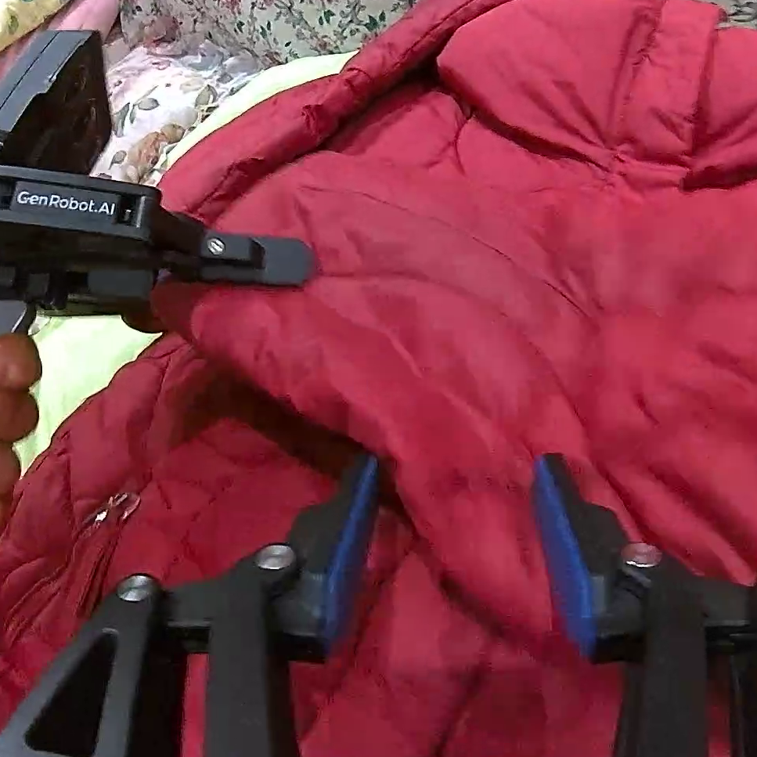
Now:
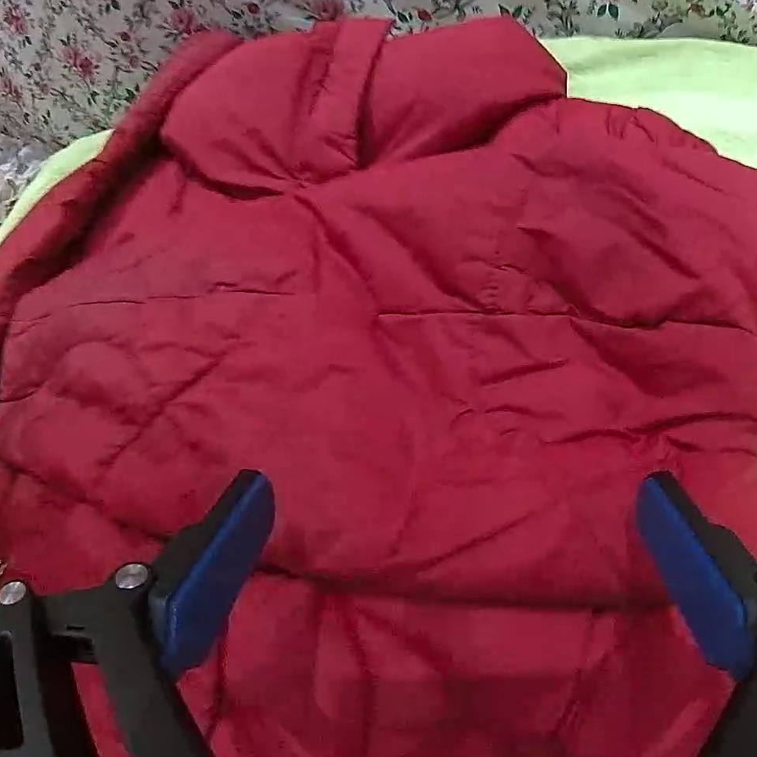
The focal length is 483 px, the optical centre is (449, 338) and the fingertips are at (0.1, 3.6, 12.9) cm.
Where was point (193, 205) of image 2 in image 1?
[475, 148]
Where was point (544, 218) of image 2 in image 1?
out of view
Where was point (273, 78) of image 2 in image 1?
[590, 33]
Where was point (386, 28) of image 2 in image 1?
[717, 14]
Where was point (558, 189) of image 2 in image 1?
out of view
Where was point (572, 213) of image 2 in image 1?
out of view
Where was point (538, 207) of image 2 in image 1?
out of view
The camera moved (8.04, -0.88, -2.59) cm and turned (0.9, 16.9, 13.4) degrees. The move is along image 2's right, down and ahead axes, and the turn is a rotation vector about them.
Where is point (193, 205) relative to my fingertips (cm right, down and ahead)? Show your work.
Same point in image 1: (475, 148)
Lens distortion: too large to triangulate
Depth ≈ 27.2 cm
Right of the camera ≈ -16.5 cm
Down from the camera ≈ -8.6 cm
From the fingertips = (right, down, depth) - fingertips = (-16.5, -8.6, 27.2) - (0.1, 3.6, 12.9) = (-16.6, -12.2, 14.3) cm
Would the fingertips close on that exact spot? no
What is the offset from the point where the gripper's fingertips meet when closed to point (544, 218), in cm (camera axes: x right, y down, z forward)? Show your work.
Same point in image 1: out of view, so can't triangulate
Depth ≈ 16.4 cm
Right of the camera = (x - centre x) · depth / focal length = (544 - 449) · 16.4 / 483 = 3.2 cm
Down from the camera = (y - centre y) · depth / focal length = (218 - 338) · 16.4 / 483 = -4.1 cm
From the fingertips = (right, down, depth) - fingertips = (3.2, -4.1, 16.4) - (0.1, 3.6, 12.9) = (3.1, -7.7, 3.5) cm
Would the fingertips close on that exact spot? no
